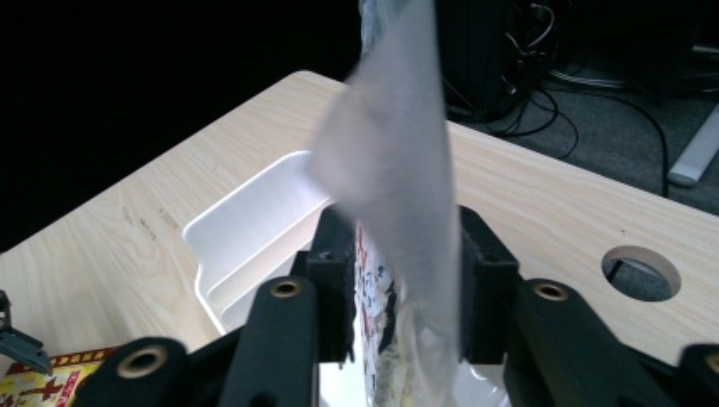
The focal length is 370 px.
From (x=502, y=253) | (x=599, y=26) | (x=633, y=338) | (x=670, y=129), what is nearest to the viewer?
(x=502, y=253)

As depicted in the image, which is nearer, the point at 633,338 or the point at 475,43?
the point at 633,338

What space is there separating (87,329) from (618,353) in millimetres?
435

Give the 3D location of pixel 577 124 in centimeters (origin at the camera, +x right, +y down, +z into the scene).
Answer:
(84.4, -30.5, 141.8)

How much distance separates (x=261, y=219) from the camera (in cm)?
31.7

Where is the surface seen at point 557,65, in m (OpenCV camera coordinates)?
(0.867, -0.606, 1.606)

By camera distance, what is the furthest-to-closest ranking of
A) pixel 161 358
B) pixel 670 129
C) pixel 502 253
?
pixel 670 129 → pixel 502 253 → pixel 161 358

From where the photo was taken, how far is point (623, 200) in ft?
1.083

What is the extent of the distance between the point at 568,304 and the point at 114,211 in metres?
0.537

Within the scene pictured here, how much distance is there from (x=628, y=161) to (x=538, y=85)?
0.534 meters

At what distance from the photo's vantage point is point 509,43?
4.485ft

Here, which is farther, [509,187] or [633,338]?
[509,187]

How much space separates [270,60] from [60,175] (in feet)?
2.207

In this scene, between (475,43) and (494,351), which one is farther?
(475,43)

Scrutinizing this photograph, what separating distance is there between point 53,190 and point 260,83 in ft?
2.116

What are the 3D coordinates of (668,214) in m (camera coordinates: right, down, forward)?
(0.265, 0.010, 0.313)

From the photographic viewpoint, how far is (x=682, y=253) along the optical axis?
287 millimetres

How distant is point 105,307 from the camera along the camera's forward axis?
0.365 m

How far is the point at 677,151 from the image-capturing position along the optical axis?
1.226 meters

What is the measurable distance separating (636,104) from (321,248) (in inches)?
69.64

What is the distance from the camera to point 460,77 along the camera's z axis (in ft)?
4.917

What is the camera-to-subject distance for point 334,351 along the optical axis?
0.252 ft

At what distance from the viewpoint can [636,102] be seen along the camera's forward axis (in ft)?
4.670
